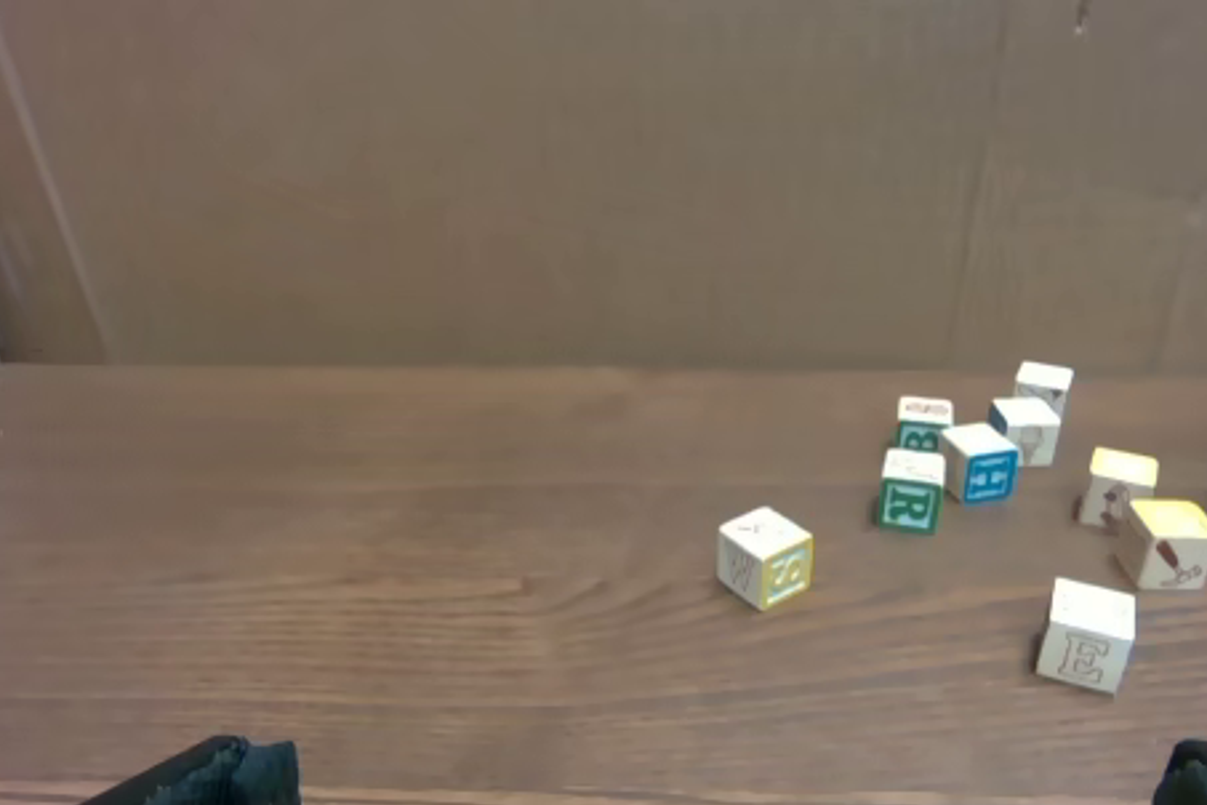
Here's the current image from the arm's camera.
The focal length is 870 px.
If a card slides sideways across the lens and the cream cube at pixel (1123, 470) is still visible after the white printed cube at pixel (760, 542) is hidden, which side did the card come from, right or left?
left
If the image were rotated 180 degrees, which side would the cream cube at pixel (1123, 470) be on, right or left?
left
